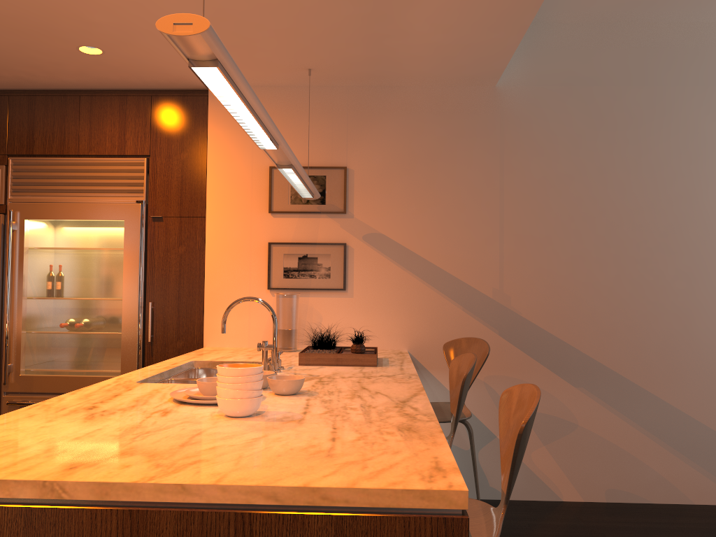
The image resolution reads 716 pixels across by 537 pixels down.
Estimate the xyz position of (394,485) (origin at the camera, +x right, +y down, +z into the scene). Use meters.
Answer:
(0.07, 0.42, 1.21)

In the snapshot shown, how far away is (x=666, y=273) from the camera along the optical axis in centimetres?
385

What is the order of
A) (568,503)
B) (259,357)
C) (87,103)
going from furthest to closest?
(87,103) > (568,503) > (259,357)

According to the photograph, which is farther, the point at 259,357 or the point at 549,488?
the point at 549,488

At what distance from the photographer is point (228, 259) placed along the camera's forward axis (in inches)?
156

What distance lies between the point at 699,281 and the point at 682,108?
3.57ft

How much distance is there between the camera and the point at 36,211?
403 cm

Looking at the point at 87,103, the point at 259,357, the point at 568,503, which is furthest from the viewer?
the point at 87,103

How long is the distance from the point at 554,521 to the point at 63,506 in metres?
2.99

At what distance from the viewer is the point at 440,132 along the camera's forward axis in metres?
3.93

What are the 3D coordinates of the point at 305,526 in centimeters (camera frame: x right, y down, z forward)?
(-10, 50, 119)

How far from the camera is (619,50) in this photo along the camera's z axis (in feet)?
12.8

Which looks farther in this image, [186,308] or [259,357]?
[186,308]

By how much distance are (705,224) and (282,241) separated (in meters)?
2.64

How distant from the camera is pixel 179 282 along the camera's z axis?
4.00 meters

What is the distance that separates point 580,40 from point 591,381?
7.04 ft

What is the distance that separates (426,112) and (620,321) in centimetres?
178

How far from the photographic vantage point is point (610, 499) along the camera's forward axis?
382 cm

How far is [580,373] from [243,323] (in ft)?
7.00

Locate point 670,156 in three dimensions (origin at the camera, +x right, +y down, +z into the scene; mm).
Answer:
(1951, -697, 3876)

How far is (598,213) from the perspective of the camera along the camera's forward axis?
12.7ft

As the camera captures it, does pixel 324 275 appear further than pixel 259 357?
Yes

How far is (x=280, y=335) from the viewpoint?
369cm
